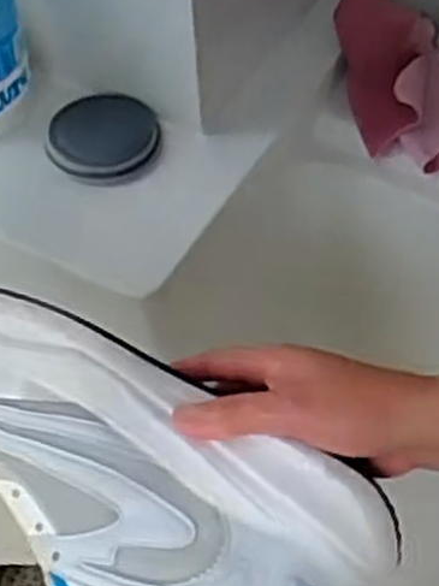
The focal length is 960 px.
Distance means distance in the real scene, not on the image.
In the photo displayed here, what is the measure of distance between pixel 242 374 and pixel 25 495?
0.12m

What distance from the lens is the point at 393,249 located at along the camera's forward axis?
29.90 inches

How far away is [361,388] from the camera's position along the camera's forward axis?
44.9 cm

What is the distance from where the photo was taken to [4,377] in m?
0.45

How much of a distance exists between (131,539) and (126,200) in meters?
0.37

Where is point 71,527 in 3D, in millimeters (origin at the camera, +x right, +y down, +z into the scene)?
(-68, 109, 449)

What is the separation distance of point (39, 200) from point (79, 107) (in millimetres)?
79

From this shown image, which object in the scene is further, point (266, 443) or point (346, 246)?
point (346, 246)

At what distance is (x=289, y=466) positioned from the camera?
45.2 centimetres

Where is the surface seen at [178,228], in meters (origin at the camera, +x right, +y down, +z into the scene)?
(-0.031, -0.051, 0.768)

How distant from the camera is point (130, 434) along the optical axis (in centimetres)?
45.5

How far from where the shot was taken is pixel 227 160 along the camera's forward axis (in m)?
0.74

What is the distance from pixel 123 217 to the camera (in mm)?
763

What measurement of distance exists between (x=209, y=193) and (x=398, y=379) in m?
0.33

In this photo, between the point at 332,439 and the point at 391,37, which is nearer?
the point at 332,439

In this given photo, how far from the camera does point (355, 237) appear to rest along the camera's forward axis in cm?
76.5

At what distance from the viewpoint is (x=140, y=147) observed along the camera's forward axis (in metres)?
0.71

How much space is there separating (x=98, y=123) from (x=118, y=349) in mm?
312

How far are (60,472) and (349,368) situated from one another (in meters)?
0.14

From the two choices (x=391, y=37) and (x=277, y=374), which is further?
(x=391, y=37)

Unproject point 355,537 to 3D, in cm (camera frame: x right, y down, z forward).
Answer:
(6.6, 11.8, 45.7)
